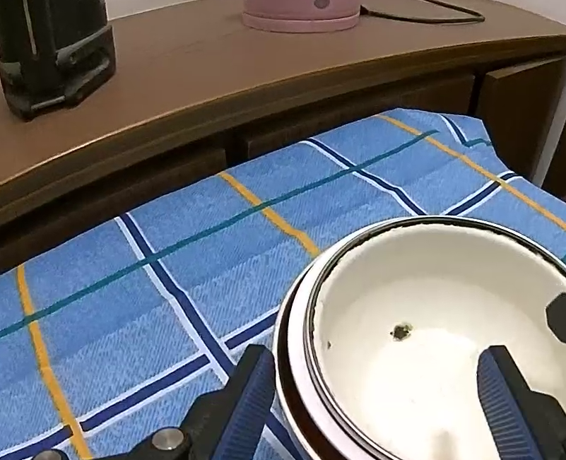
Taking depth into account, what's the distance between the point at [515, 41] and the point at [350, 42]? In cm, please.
~26.7 centimetres
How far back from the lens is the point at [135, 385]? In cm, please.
~18.6 centimetres
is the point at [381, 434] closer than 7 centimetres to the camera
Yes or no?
no
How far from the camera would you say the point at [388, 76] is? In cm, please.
~39.9 centimetres
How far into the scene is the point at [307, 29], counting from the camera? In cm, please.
~44.2 centimetres
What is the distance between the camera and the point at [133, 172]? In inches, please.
~11.9 inches
